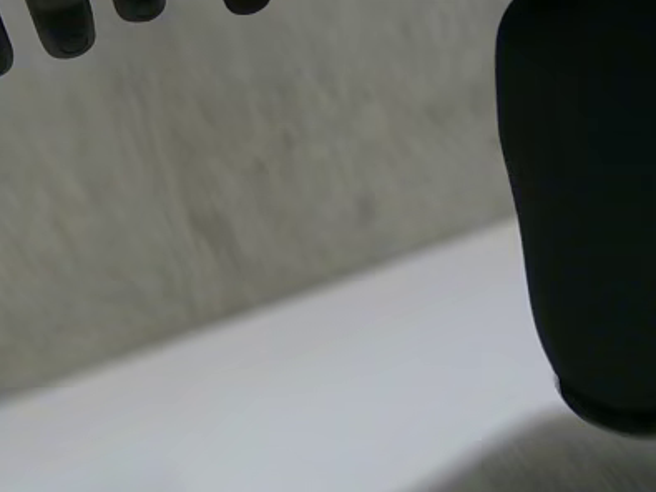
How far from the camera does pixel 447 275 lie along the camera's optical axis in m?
0.688

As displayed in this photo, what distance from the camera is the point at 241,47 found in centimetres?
65.5

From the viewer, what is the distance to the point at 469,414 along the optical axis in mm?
415

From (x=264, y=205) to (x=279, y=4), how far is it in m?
0.206

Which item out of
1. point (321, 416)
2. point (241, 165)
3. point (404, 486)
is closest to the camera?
point (404, 486)

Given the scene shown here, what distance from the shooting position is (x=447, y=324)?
22.09 inches

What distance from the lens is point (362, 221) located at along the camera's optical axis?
0.750 m

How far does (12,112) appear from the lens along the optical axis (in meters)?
0.560

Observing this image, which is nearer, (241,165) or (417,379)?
(417,379)

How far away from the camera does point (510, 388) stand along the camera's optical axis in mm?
435

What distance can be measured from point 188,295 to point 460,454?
14.47 inches

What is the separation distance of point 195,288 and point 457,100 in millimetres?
383

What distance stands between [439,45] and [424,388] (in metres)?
0.456

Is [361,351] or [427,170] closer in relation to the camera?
[361,351]

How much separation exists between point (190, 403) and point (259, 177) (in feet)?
0.866

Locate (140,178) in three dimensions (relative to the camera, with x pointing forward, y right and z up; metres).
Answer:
(0.623, -0.183, 0.065)

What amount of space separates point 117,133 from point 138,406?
25.7cm

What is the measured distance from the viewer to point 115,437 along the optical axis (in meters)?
0.476

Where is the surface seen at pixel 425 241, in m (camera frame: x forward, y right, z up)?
(0.795, 0.116, 0.005)

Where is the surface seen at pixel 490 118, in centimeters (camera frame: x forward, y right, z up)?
(82.0, 19.7, 15.5)

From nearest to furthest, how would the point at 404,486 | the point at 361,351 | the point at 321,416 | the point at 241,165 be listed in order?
the point at 404,486 → the point at 321,416 → the point at 361,351 → the point at 241,165

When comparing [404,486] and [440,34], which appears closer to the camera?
[404,486]

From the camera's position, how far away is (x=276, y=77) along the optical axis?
0.677 m
